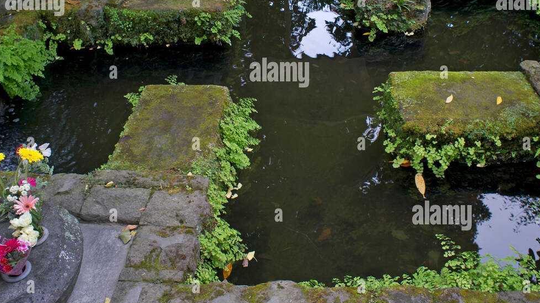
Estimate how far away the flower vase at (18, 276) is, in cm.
353.3
